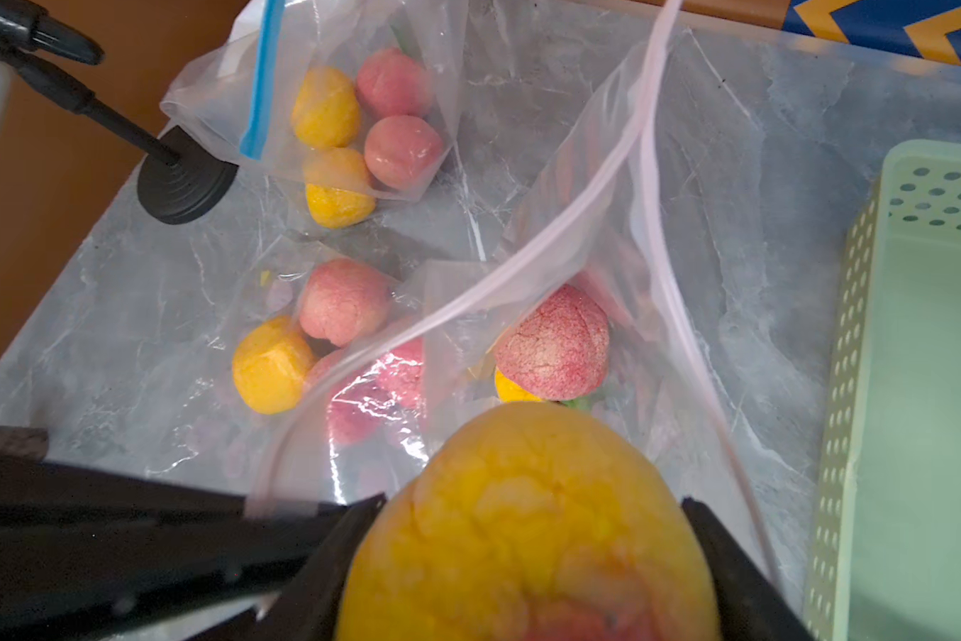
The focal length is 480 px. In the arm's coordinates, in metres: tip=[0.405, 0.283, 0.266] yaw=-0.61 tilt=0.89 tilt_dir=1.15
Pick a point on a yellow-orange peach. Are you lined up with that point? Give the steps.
Yellow-orange peach: pixel (529, 565)
Spot straight below the gripper: (533, 530)
Offset right in the picture ≈ 0.006 m
Offset up in the picture ≈ -0.001 m
Picture right, in the arm's axes = (cos(yaw), sin(yaw)) = (cos(-0.61), sin(-0.61)) = (0.820, -0.573)
Picture up, in the arm's axes = (-sin(yaw), cos(yaw)) = (0.573, 0.820)
Move = offset right · picture right + offset up · picture up = 0.006 · (0.820, -0.573) + (-0.001) · (0.573, 0.820) = (0.004, -0.004) m
New position = tip + move = (0.405, 0.283) + (0.004, -0.004) = (0.409, 0.279) m
Length of the move = √(0.004² + (-0.004)²) = 0.006 m
Lined up (within 0.02 m)? 0.006 < 0.02, so yes
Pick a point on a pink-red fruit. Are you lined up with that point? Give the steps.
Pink-red fruit: pixel (554, 343)
Spot straight below the gripper: (533, 530)
Offset right in the picture ≈ -0.020 m (measured parallel to the ground, though from here the point appears right of the landing spot)
Offset up in the picture ≈ 0.068 m
Picture right, in the arm's axes = (cos(yaw), sin(yaw)) = (cos(-0.61), sin(-0.61)) = (0.820, -0.573)
Picture up, in the arm's axes = (-sin(yaw), cos(yaw)) = (0.573, 0.820)
Move = offset right · picture right + offset up · picture up = -0.020 · (0.820, -0.573) + 0.068 · (0.573, 0.820) = (0.023, 0.067) m
New position = tip + move = (0.405, 0.283) + (0.023, 0.067) = (0.428, 0.350) m
Length of the move = √(0.023² + 0.067²) = 0.071 m
Lined up (within 0.02 m)? 0.071 ≥ 0.02, so no
